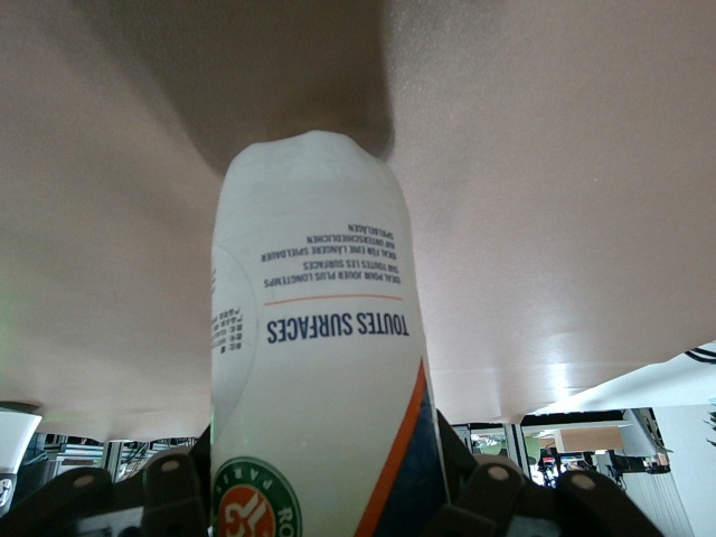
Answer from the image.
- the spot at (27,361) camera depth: 17.1 inches
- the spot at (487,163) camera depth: 7.2 inches
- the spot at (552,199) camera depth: 8.3 inches
